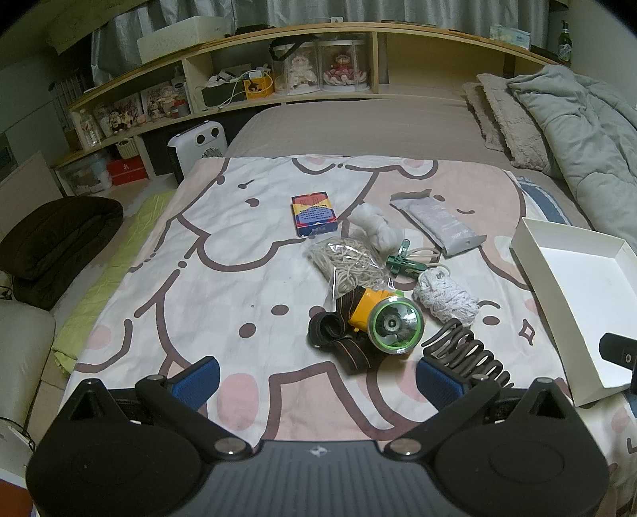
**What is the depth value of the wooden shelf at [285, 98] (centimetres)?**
92.6 centimetres, roughly.

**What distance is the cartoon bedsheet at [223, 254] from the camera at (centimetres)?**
Estimated at 40.4 centimetres.

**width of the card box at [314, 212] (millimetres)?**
I'd estimate 59 millimetres.

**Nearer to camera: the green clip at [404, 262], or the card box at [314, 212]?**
The green clip is in front.

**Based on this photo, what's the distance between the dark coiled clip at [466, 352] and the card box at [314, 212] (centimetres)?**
Straight line: 29.7 centimetres.

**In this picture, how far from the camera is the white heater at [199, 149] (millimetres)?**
Maybe 918 millimetres.

